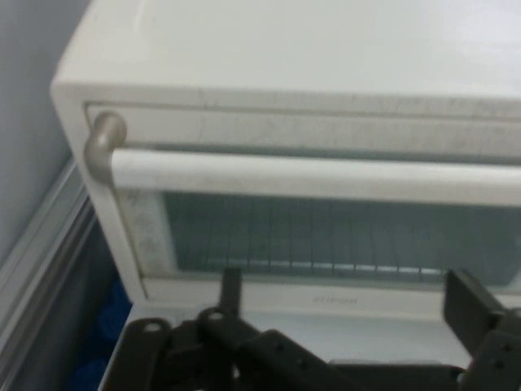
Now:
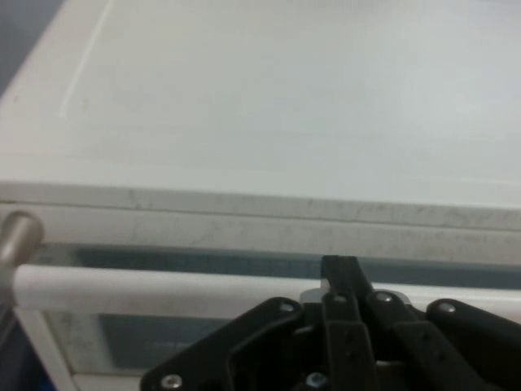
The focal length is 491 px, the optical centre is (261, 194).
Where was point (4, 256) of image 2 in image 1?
[100, 143]
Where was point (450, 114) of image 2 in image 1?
[481, 22]
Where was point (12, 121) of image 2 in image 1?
[95, 36]
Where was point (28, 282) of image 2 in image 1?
[123, 162]
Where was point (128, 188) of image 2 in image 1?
[197, 87]
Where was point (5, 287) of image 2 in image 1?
[102, 168]
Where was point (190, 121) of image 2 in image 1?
[246, 33]
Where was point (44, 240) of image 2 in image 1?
[127, 139]
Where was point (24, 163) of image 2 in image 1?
[110, 68]
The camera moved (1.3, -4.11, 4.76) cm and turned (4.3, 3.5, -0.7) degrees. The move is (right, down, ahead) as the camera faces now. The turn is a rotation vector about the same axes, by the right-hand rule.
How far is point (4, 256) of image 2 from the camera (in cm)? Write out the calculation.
Same point in image 1: (100, 143)
Lens distortion: small
Corrected for the turn = (100, 143) rotated by (-4.3, -3.5, 0.7) degrees = (67, 177)
Parallax in y = 177 − 256 = -79 px
Pixels from centre = 177 − 194 = -17 px
Depth = (focal length × move down − pixels from centre × move ahead) / parallax = (491 × (-4.11) − (-17) × 4.76) / (-79) = (-2018.01 − (-80.92)) / (-79) = -1937.09 / (-79) = 24.5 cm
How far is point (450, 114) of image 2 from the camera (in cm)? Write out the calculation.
Same point in image 1: (481, 22)
Lens distortion: small
Corrected for the turn = (481, 22) rotated by (-4.3, -3.5, 0.7) degrees = (443, 68)
Parallax in y = 68 − 114 = -46 px
Pixels from centre = 68 − 194 = -126 px
Depth = (focal length × move down − pixels from centre × move ahead) / parallax = (491 × (-4.11) − (-126) × 4.76) / (-46) = (-2018.01 − (-599.76)) / (-46) = -1418.25 / (-46) = 30.8 cm
